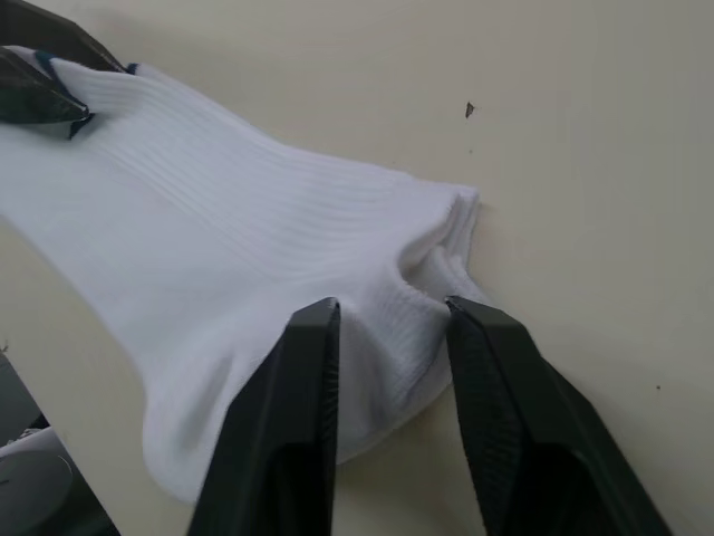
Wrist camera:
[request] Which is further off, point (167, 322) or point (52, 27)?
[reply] point (52, 27)
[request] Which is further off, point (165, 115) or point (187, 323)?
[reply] point (165, 115)
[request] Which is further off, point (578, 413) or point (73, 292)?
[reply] point (73, 292)
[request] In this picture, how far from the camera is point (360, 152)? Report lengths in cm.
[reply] 15.5 cm
